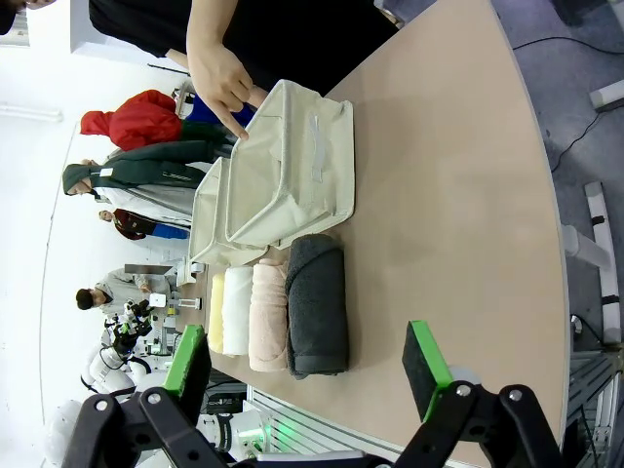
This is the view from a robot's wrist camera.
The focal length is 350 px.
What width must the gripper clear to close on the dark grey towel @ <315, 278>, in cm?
I'd estimate 8.1 cm.
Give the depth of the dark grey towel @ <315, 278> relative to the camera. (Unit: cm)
Approximately 50.0 cm.
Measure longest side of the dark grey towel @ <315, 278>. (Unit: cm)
19.9 cm end to end.
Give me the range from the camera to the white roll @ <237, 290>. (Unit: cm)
It's 78.9 cm away.
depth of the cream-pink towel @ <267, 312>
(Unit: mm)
It's roughly 640 mm from the lens.
